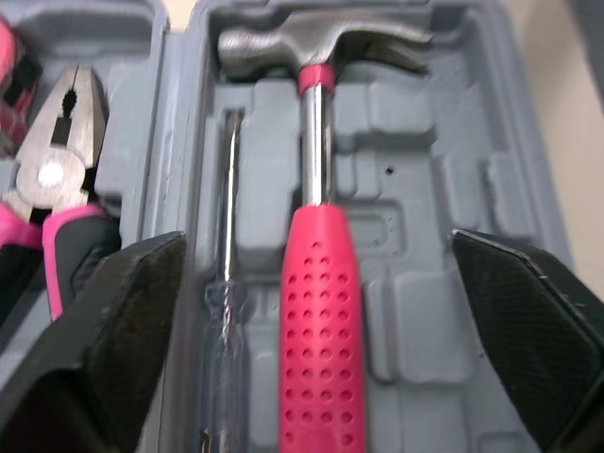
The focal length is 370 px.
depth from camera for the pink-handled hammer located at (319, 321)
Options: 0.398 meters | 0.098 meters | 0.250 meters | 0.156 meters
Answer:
0.098 meters
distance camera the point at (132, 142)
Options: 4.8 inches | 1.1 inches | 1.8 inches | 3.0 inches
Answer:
4.8 inches
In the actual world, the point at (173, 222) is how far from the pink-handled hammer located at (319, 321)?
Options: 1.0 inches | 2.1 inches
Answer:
2.1 inches
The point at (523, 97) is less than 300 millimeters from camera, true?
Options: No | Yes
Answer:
Yes
